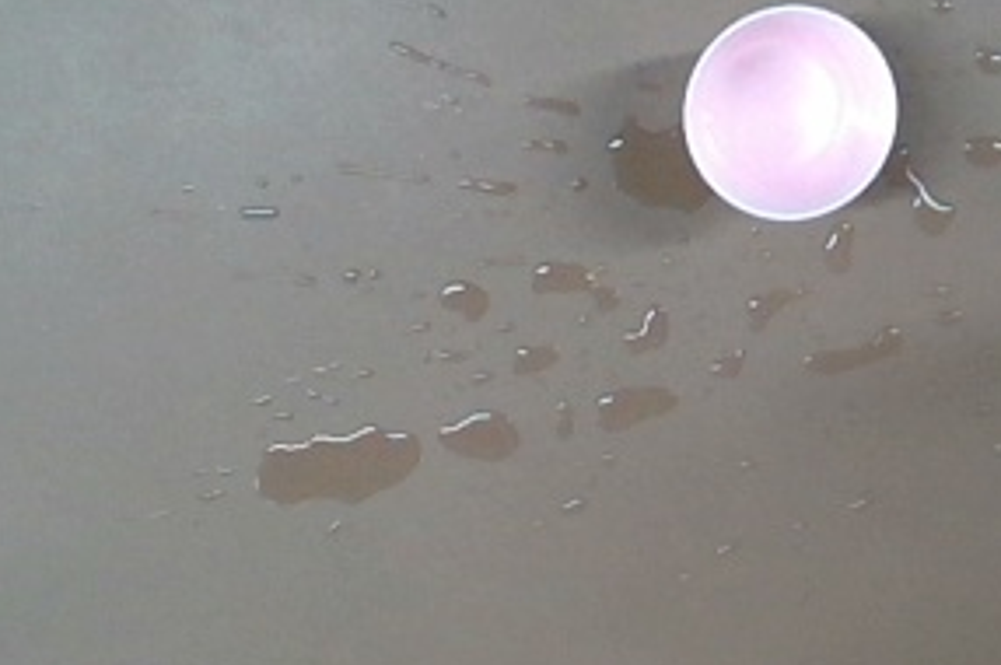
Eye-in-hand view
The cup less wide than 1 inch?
nope
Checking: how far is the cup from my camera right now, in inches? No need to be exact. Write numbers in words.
twenty inches
